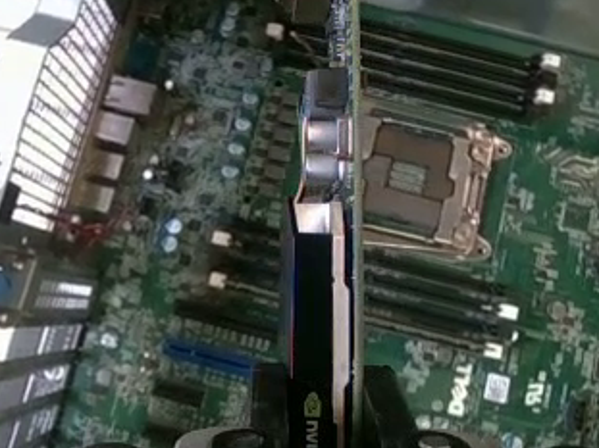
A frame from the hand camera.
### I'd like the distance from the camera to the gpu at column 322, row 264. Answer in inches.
6.2 in

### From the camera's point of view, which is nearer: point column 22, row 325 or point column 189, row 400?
point column 22, row 325

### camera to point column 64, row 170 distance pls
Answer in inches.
13.9 in

